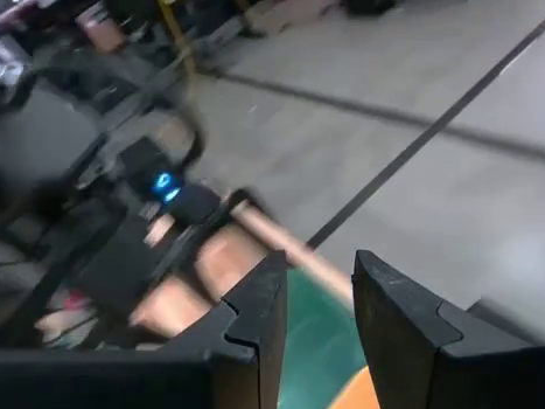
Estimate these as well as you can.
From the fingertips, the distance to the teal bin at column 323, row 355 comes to 354 millimeters.
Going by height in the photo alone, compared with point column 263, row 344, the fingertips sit higher.
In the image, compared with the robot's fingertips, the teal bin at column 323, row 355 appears lower.
